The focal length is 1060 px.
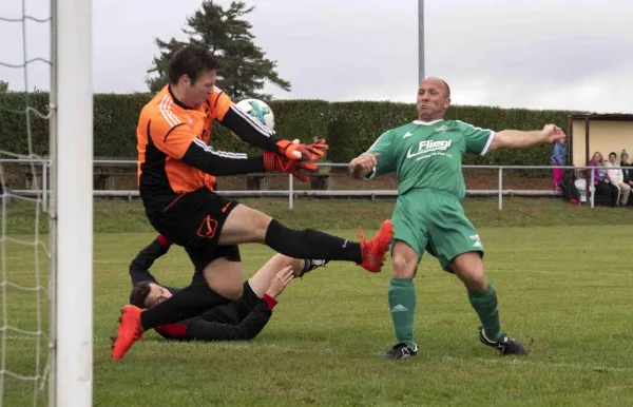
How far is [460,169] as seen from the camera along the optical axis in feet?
24.8

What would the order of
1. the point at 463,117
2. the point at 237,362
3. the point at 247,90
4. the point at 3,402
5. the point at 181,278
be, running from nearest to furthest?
1. the point at 3,402
2. the point at 237,362
3. the point at 181,278
4. the point at 463,117
5. the point at 247,90

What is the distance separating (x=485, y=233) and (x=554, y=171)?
729 centimetres

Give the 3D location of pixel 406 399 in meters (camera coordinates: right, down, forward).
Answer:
(0.48, 1.05, 5.66)

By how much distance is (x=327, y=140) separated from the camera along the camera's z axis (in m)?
32.7

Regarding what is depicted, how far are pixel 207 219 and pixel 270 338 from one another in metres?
1.95

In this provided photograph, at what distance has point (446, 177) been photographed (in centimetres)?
732

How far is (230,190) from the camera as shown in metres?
27.9

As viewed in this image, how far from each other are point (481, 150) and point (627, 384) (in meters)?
2.18

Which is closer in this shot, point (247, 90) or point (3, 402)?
point (3, 402)

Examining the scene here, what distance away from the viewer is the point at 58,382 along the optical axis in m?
4.79

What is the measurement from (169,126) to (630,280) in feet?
27.0

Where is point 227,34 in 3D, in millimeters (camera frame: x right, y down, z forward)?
(-4042, -7678, 47969)

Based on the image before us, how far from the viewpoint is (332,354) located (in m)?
7.27

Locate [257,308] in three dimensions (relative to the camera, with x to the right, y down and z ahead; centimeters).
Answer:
(-45, 81, 812)

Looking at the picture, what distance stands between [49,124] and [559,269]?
1099 centimetres

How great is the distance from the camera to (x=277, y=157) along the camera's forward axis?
6.48 meters

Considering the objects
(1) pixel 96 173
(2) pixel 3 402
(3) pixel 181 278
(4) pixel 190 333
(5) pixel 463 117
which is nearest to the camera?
(2) pixel 3 402

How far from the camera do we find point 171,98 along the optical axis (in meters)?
6.75

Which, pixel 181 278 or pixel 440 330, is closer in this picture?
pixel 440 330

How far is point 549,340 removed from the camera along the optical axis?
26.5ft

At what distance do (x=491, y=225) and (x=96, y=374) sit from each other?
20.9m

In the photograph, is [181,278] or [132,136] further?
[132,136]
